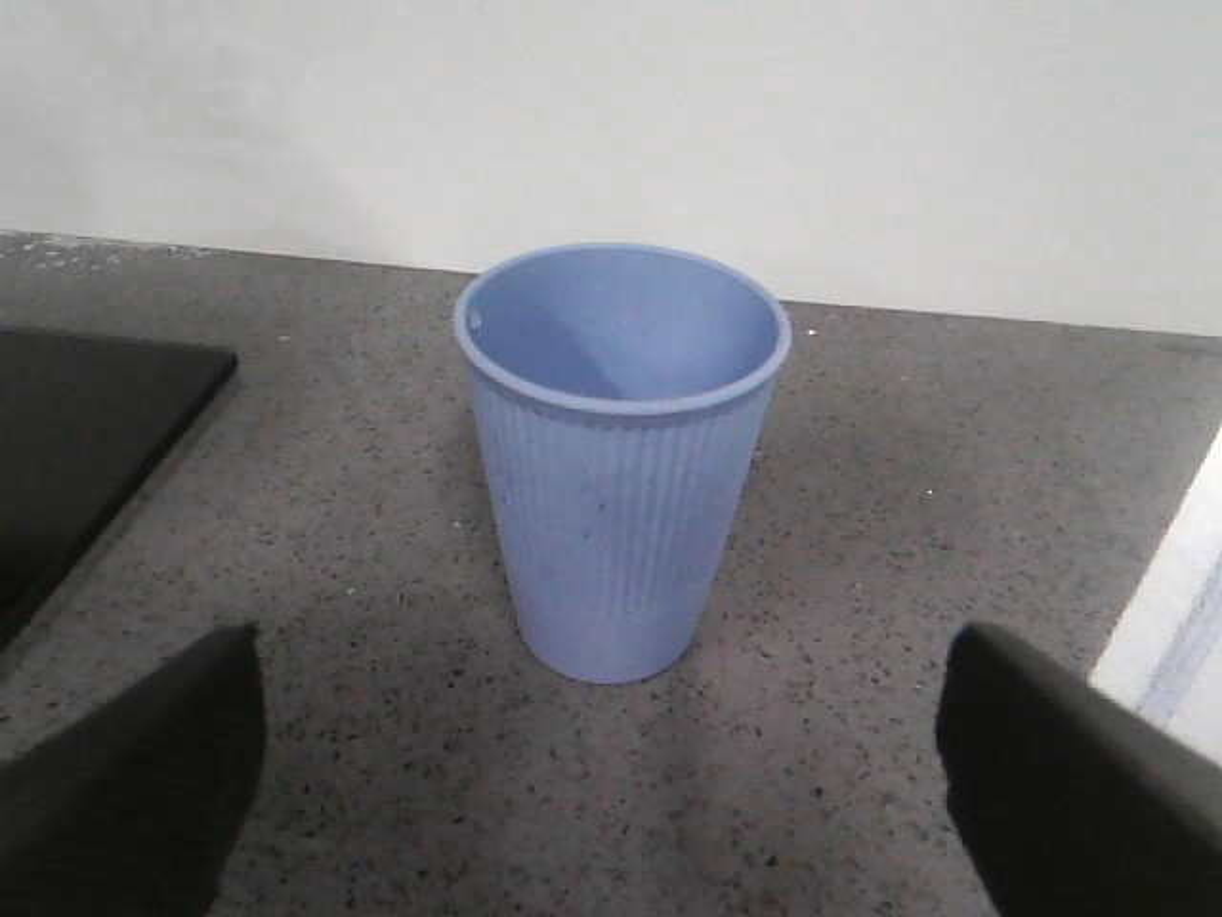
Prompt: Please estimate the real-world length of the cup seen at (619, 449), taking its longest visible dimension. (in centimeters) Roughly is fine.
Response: ~12 cm

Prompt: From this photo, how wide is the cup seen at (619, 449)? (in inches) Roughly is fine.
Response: ~3 in

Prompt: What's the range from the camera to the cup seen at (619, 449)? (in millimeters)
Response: ~205 mm

